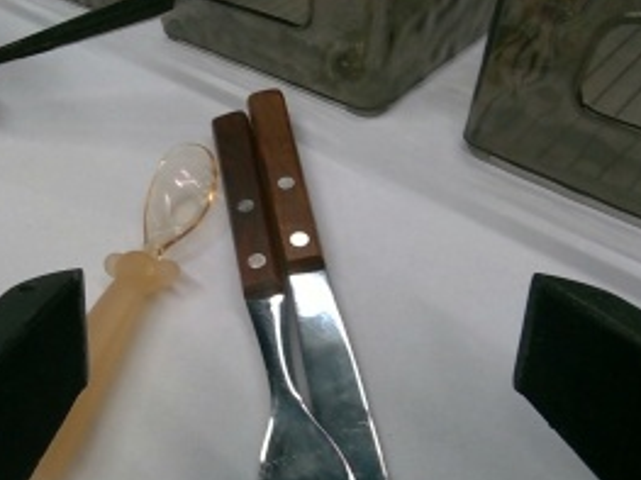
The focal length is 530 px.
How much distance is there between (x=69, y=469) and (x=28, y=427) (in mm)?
76

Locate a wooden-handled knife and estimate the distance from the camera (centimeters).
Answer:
(293, 208), 18.3 centimeters

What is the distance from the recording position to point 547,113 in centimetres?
18.8

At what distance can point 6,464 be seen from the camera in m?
0.062

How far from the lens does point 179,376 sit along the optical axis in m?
0.149

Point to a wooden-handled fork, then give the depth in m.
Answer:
[249, 225], 0.179 m

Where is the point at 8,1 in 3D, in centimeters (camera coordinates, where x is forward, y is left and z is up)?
(35.1, 22.0, 17.0)

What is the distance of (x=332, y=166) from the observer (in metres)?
0.214

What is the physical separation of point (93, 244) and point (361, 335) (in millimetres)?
102

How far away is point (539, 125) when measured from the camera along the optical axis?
192 mm

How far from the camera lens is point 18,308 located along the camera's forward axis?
7.2 cm

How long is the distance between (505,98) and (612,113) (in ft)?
0.108

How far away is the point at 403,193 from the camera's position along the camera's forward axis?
20.2 cm

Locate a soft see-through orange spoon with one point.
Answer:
(140, 266)

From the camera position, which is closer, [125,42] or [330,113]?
[330,113]

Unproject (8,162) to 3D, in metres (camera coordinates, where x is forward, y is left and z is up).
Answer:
(0.222, 0.140, 0.035)

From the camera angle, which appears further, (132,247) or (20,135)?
(20,135)

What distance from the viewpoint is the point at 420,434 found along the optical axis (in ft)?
0.454

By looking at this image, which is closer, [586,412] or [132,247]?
[586,412]

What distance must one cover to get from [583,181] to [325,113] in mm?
104
